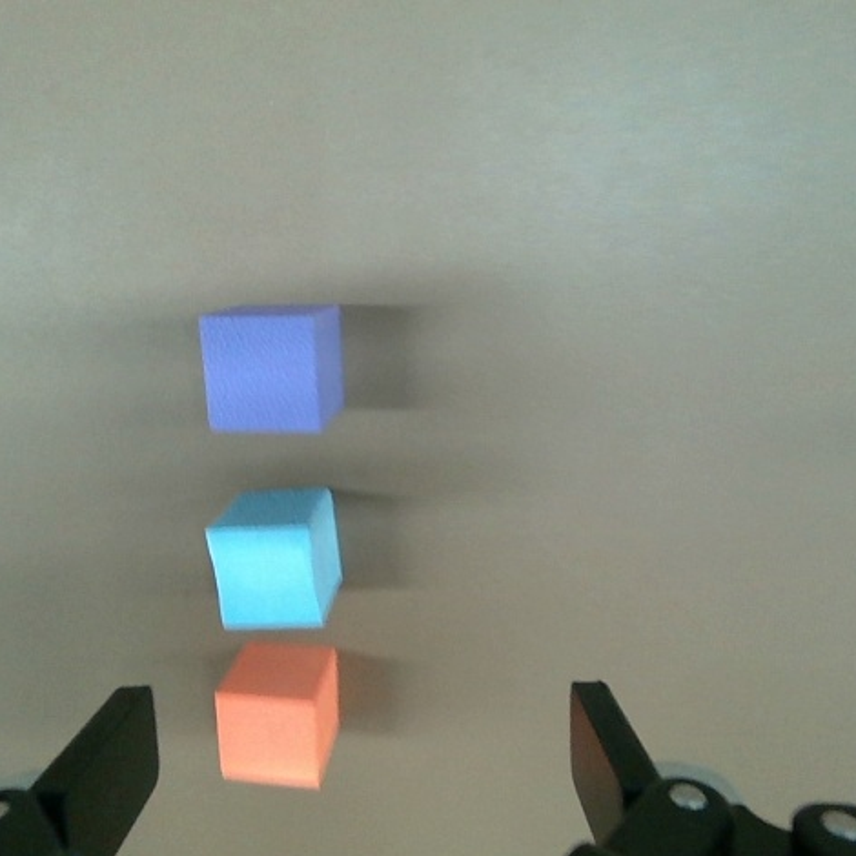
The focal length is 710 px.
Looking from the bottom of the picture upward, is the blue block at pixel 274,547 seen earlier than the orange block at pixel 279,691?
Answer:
No.
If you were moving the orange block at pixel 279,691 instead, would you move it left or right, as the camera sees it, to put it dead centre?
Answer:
Right.
